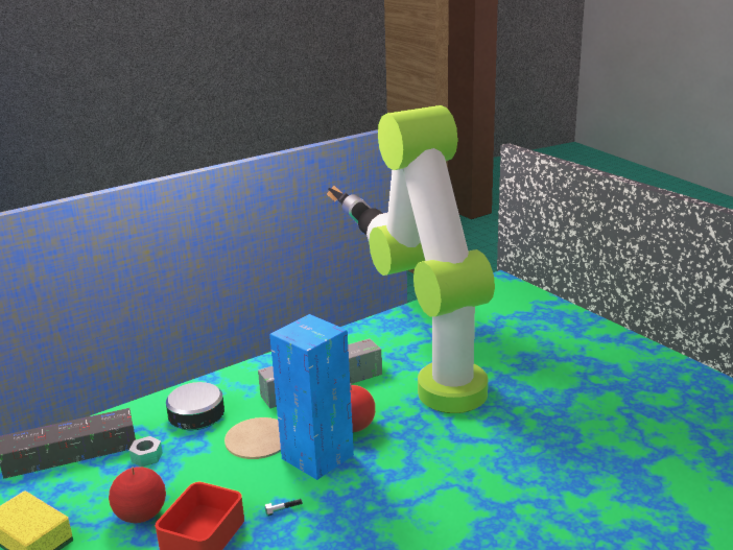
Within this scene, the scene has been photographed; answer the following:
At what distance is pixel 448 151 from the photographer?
1.208m

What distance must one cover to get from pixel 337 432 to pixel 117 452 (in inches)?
12.84

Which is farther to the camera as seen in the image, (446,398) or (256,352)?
(256,352)

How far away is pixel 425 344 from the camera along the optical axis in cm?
143.8

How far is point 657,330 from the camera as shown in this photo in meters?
1.410

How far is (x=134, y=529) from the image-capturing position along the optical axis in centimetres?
104.3

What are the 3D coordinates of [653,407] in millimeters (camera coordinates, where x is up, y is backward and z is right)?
(-197, -1244, 427)

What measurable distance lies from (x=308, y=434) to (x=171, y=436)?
0.804 feet

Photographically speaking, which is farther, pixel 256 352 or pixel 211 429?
pixel 256 352

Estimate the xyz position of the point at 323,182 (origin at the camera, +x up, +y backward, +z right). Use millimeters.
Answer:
(201, -1804, -94)

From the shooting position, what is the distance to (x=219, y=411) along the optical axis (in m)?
1.245

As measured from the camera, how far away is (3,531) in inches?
39.21

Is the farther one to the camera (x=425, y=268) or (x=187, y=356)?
(x=187, y=356)

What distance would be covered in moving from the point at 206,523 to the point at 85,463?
234 millimetres

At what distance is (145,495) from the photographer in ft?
3.363

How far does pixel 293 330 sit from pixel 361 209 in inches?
16.64

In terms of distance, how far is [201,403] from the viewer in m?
1.233
